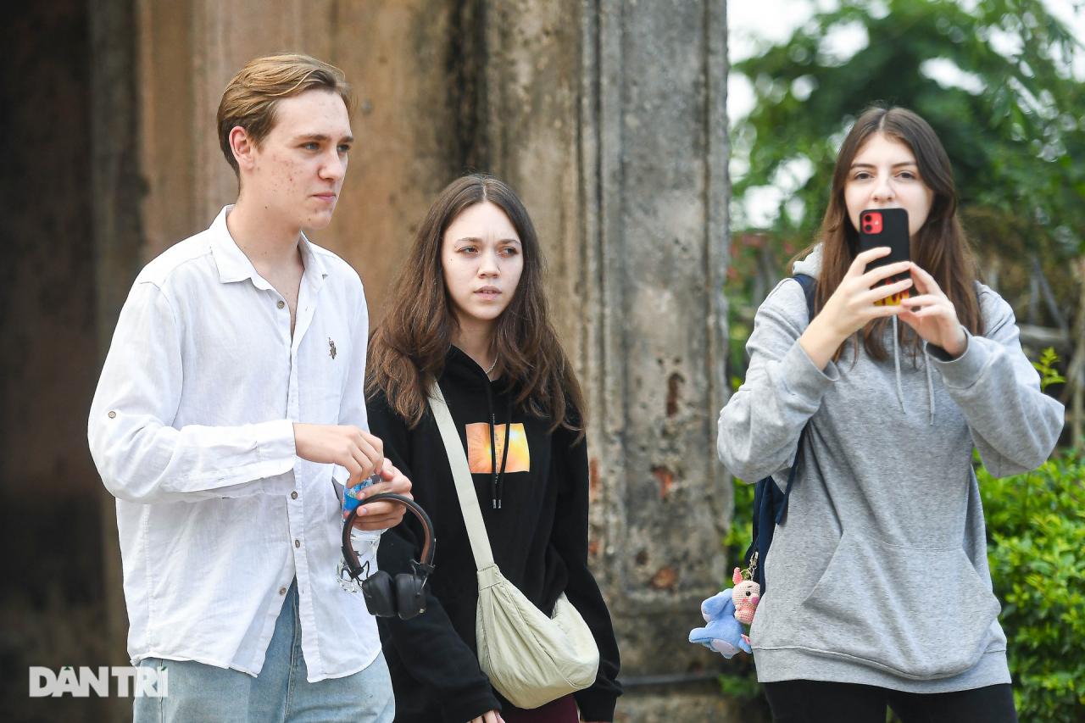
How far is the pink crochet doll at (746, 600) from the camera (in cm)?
573.8
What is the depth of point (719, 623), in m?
5.824
